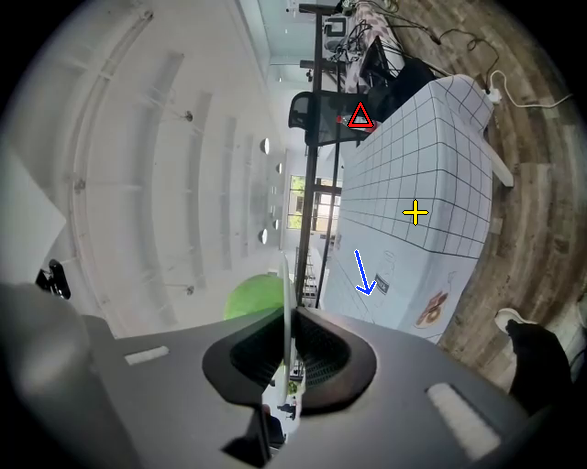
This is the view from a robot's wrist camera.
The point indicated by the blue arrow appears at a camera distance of 483 mm.
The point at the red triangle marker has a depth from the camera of 522 mm.
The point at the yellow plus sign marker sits 292 mm from the camera.
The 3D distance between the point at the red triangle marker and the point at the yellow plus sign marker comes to 590 mm.
